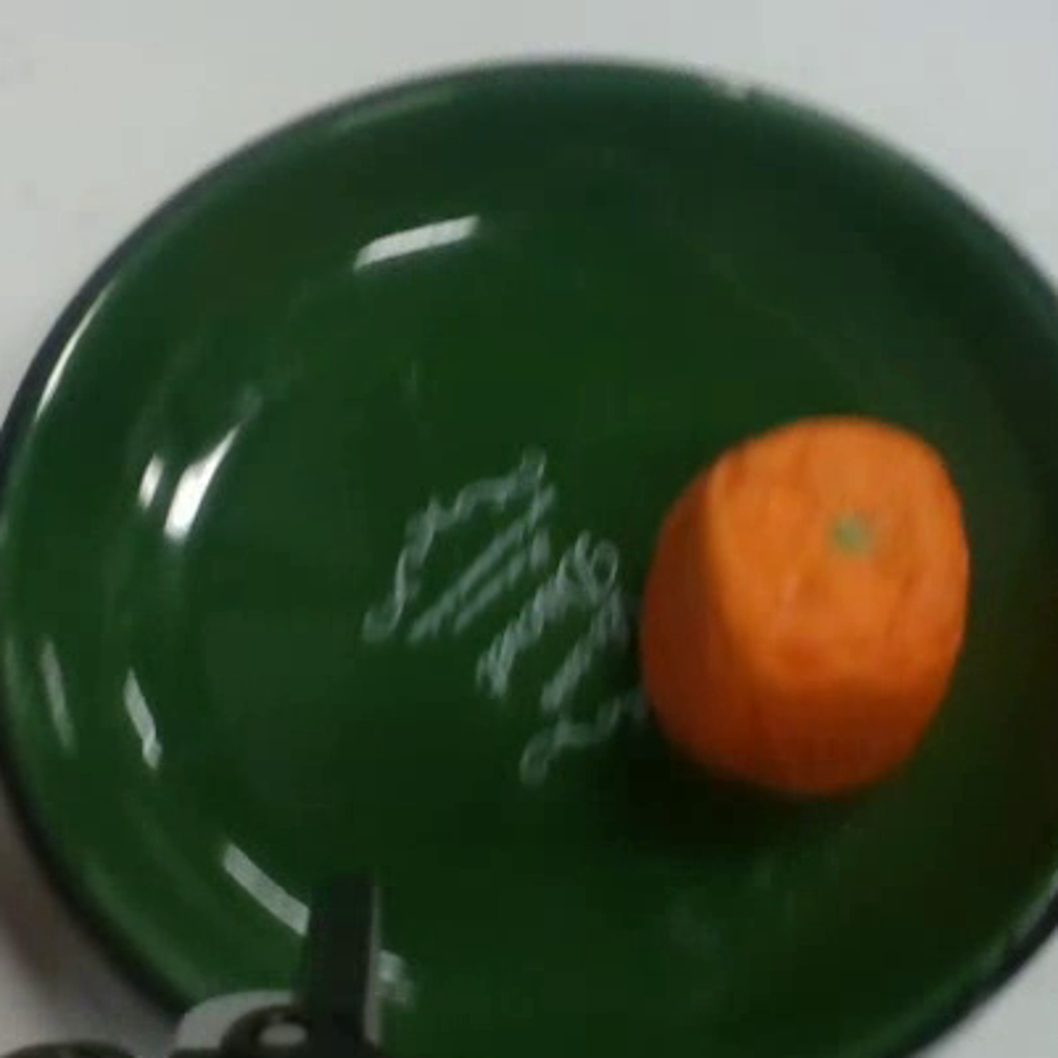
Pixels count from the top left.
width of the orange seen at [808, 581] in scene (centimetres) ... 5.8
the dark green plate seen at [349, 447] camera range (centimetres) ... 33.3
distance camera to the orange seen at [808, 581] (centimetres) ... 26.9
